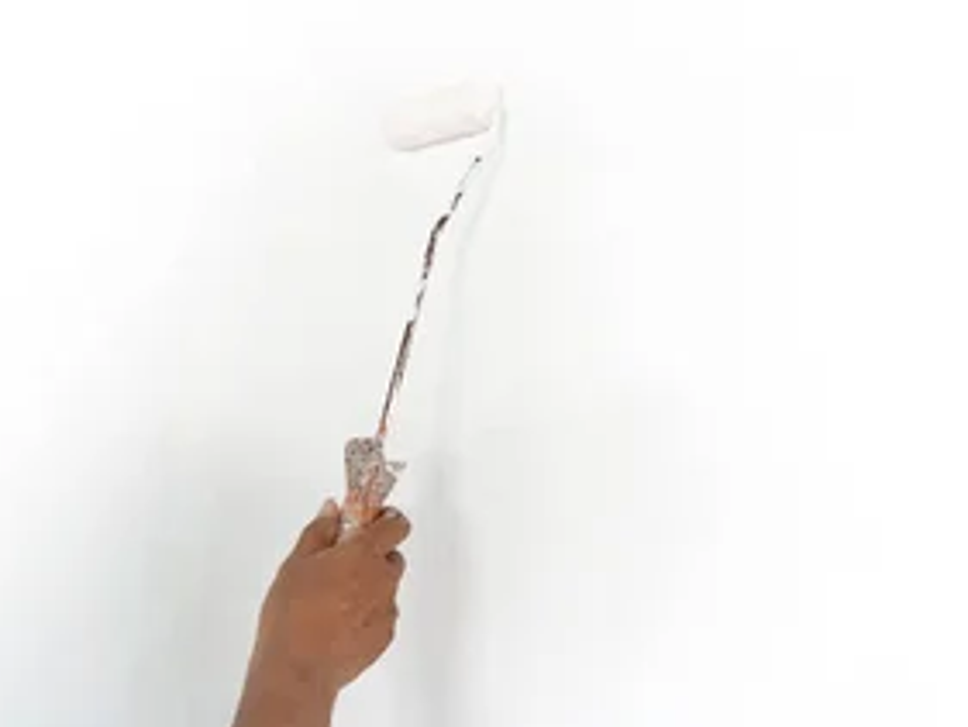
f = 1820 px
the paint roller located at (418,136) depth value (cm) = 106
